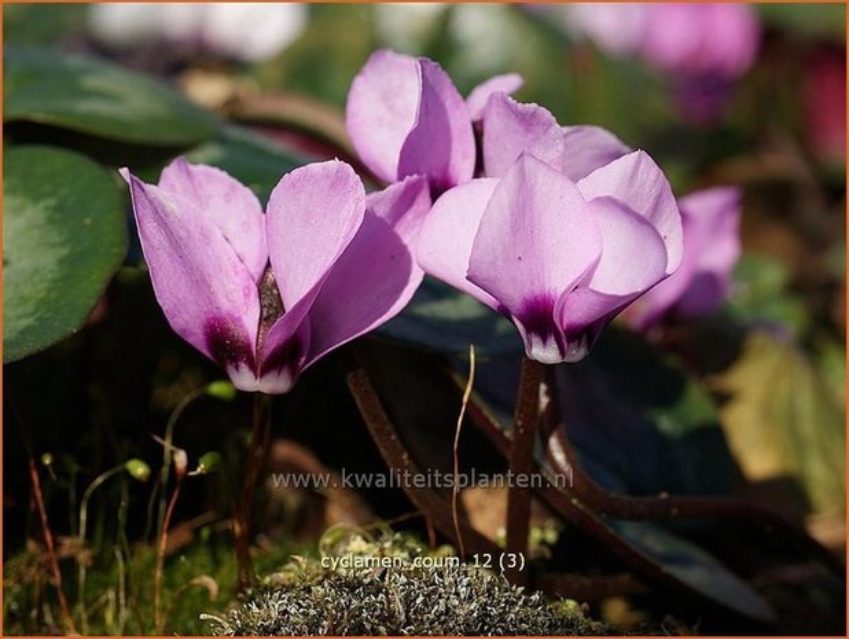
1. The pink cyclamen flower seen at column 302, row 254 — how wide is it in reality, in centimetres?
Maybe 2.2 centimeters.
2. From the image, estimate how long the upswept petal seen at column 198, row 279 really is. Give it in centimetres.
2.0 centimeters.
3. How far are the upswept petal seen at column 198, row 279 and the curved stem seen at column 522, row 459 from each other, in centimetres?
They're about 3.3 centimeters apart.
